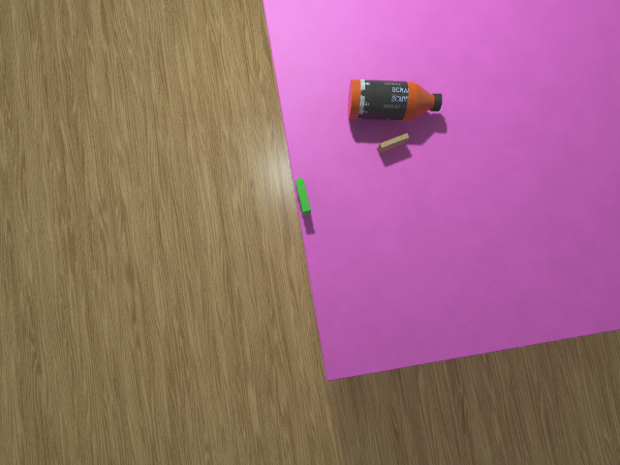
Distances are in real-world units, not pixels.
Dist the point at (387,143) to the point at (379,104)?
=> Approx. 7 cm
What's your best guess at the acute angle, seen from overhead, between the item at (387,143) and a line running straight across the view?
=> Approx. 21 deg
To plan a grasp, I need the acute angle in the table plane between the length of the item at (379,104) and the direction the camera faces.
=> Approx. 89 deg
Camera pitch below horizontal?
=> Approx. 84 deg
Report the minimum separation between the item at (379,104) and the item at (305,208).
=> Approx. 14 cm
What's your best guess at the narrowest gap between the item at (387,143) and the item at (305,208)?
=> Approx. 15 cm
